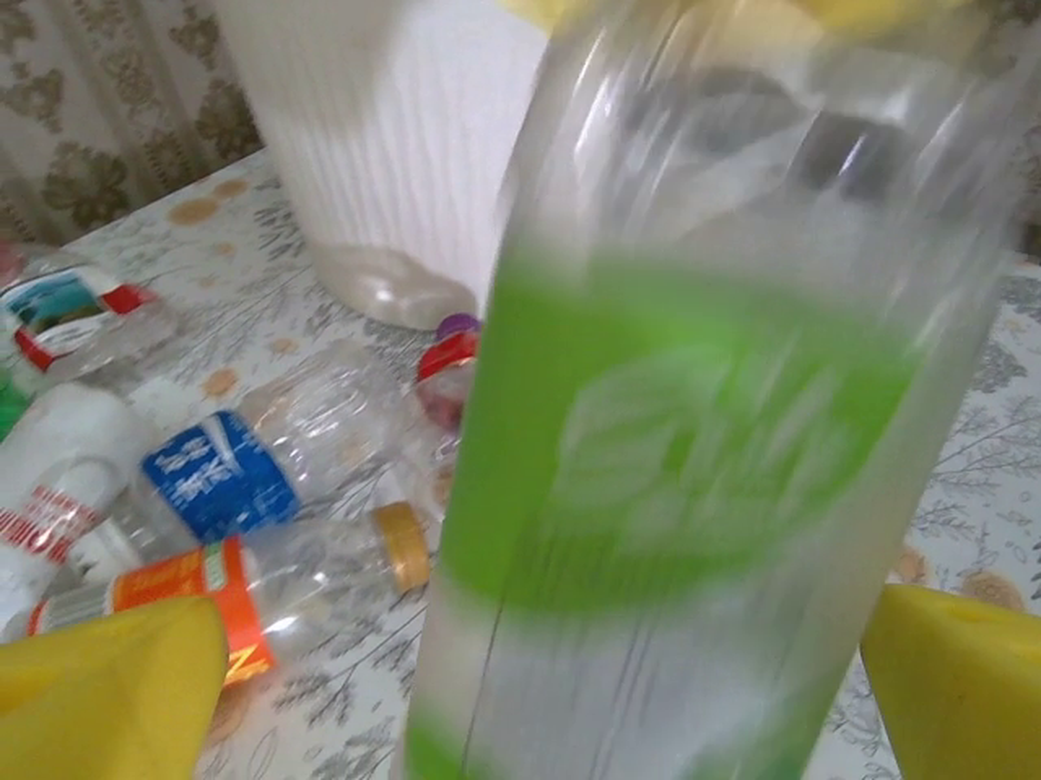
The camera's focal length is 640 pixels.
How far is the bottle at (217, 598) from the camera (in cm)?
25.7
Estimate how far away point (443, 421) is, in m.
0.354
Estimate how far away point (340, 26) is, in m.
0.275
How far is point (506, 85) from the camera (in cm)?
30.0
